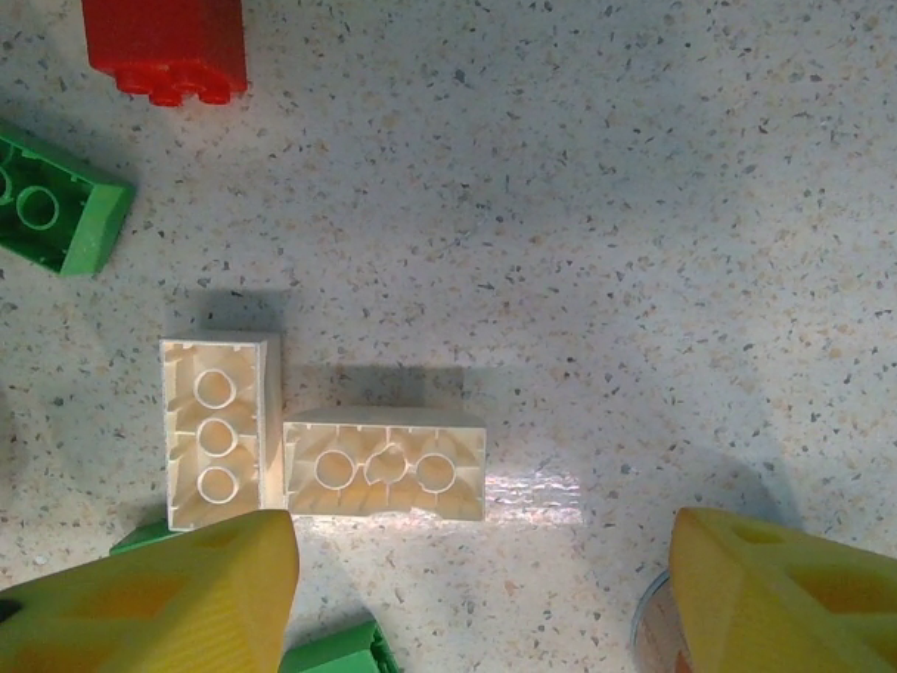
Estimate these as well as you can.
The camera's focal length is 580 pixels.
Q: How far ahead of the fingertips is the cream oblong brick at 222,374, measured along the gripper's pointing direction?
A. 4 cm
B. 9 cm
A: B. 9 cm
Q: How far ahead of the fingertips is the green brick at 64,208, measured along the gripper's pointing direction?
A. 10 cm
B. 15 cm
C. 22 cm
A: A. 10 cm
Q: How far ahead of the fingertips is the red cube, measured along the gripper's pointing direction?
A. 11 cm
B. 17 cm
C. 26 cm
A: A. 11 cm
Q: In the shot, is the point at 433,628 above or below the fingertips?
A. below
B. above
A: A. below
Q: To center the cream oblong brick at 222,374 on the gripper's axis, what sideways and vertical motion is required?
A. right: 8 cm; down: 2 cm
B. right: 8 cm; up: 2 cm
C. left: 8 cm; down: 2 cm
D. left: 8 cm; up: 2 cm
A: C. left: 8 cm; down: 2 cm
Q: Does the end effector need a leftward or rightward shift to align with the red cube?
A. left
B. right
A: A. left
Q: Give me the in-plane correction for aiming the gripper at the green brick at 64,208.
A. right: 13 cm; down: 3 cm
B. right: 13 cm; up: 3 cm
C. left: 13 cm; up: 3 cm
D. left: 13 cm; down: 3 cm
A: C. left: 13 cm; up: 3 cm
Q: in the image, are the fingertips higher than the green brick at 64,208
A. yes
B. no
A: B. no
